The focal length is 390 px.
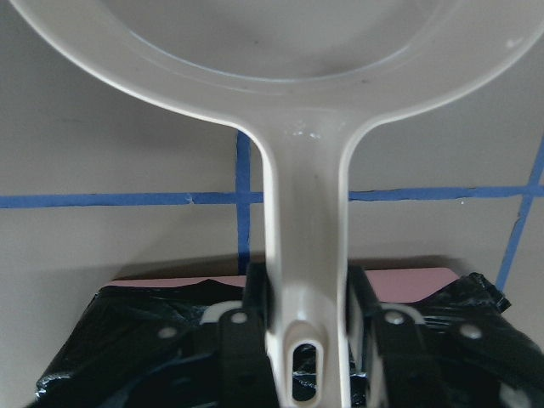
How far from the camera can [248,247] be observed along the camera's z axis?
308 millimetres

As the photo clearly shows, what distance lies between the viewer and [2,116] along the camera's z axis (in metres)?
0.253

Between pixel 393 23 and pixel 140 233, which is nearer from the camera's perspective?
pixel 393 23

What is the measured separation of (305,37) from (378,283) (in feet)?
0.660

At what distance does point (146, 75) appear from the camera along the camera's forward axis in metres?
0.152

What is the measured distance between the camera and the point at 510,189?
1.035 ft

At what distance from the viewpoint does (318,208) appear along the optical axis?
14.5cm

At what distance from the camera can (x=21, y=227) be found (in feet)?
0.920

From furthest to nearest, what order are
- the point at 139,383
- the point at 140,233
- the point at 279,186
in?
1. the point at 140,233
2. the point at 279,186
3. the point at 139,383

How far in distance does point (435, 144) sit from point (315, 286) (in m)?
0.196

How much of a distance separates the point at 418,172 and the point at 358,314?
7.98 inches

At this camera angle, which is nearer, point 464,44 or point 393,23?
point 464,44

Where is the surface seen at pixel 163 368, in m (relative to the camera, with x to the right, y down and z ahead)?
(-0.027, 0.040, 0.094)

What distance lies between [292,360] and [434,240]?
214 mm

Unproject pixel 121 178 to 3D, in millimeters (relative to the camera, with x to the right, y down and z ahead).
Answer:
(-108, -18, 276)

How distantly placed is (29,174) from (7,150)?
2.0cm

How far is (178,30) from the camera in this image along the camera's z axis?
0.185 metres

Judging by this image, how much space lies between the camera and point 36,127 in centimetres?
25.7

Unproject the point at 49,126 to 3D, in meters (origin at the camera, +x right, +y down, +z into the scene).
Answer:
(-0.149, -0.051, 0.258)

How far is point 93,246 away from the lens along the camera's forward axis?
29.2 centimetres

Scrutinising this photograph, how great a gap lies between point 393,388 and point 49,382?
217mm

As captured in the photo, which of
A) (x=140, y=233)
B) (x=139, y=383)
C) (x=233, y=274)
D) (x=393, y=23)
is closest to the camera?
(x=139, y=383)
